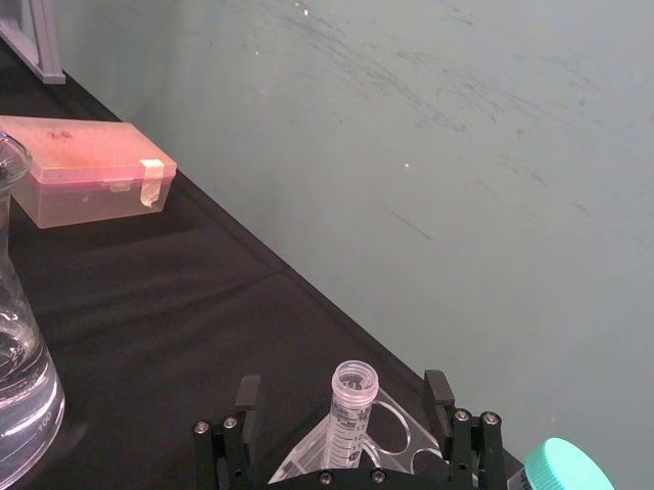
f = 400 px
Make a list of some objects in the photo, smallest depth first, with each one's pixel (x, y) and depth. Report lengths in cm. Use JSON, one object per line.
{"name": "clear plastic centrifuge tube", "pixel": [355, 383], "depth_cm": 16.1}
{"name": "tube with teal cap", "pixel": [557, 463], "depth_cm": 16.2}
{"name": "clear glass flask", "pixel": [32, 396], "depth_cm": 18.2}
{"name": "pink plastic box", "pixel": [82, 170], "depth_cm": 31.2}

